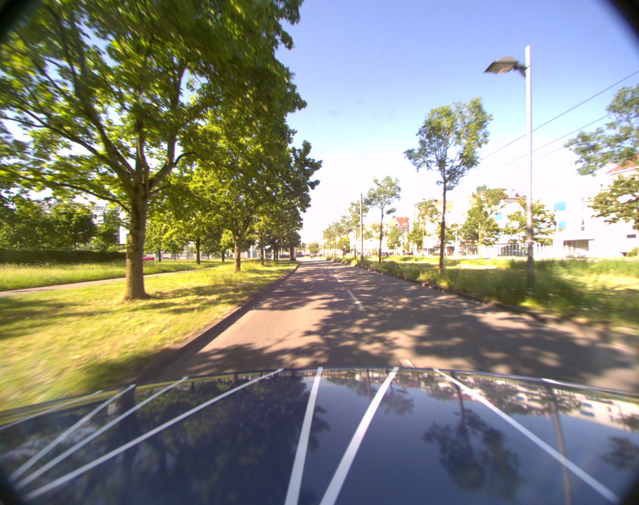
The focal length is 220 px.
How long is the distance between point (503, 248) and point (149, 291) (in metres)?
60.7

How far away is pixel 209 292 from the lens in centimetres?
931

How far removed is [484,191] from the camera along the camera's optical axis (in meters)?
20.3

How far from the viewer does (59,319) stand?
582cm

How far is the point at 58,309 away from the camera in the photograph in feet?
21.9

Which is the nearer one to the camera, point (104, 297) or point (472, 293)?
point (472, 293)

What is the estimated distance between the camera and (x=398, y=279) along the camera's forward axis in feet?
41.0

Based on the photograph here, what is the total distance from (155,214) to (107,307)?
3.65 m

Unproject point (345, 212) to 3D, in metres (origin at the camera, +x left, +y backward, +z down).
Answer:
(-3.36, -30.37, -5.75)

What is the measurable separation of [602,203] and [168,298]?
131 feet

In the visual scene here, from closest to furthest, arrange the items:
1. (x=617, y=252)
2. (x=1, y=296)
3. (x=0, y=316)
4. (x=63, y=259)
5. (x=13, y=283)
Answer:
(x=0, y=316), (x=1, y=296), (x=13, y=283), (x=63, y=259), (x=617, y=252)

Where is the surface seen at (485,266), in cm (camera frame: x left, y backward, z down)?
(-1336, -1820, 92)

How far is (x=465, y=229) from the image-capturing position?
142 feet

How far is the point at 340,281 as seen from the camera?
13.0 metres

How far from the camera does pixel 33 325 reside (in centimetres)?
539

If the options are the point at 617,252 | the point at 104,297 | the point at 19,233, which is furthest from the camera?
the point at 617,252

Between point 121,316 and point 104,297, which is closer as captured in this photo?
point 121,316

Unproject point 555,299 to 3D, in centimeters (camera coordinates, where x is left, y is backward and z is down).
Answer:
(-513, -491, 98)

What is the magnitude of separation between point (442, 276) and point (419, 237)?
58122 millimetres

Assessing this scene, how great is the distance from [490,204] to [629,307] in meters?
16.1

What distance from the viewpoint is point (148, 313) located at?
6171 millimetres

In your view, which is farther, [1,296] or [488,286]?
[1,296]

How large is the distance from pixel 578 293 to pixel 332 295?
261 inches
